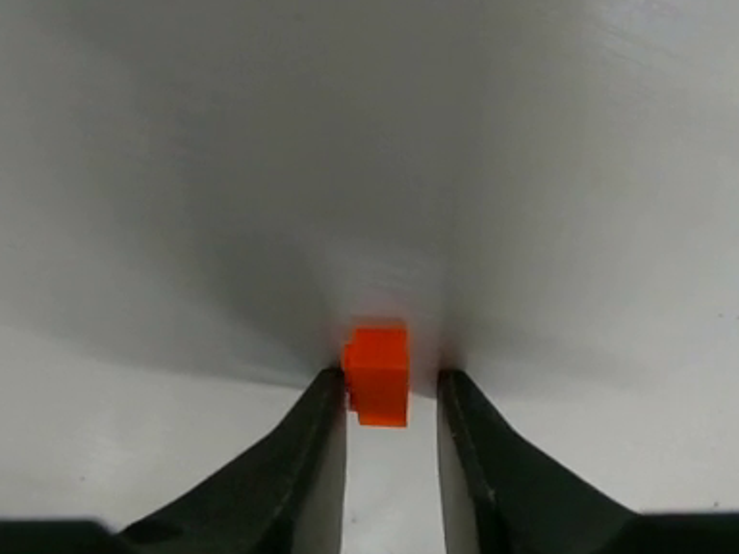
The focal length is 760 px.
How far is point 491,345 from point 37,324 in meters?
0.08

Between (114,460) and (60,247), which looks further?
(114,460)

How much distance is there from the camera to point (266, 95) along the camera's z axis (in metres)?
0.09

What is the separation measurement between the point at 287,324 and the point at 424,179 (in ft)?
0.14

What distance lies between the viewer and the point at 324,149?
3.88 inches

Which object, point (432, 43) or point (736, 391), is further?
point (736, 391)

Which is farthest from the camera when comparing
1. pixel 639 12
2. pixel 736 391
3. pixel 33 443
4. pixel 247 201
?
pixel 33 443

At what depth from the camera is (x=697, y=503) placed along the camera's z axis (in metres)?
0.19

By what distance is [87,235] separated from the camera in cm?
11.7

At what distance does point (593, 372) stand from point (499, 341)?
2.1 cm

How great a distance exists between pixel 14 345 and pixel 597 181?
0.11 metres

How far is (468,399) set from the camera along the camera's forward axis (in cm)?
11.9

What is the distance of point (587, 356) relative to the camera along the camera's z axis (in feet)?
0.45

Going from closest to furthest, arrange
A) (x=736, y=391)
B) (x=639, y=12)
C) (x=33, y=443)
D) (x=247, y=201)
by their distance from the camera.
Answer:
(x=639, y=12) → (x=247, y=201) → (x=736, y=391) → (x=33, y=443)

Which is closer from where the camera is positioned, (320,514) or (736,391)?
(320,514)

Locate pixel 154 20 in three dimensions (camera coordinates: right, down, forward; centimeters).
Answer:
(-2.4, -2.8, 8.4)

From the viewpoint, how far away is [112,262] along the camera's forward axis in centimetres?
12.2

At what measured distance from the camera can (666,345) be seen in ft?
0.43

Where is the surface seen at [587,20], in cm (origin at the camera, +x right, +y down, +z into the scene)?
(2.4, -2.8, 8.0)

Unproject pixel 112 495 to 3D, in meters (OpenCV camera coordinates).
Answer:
(-0.070, 0.060, 0.211)

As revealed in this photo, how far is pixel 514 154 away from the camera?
0.318 ft

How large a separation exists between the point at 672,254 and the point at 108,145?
0.267ft
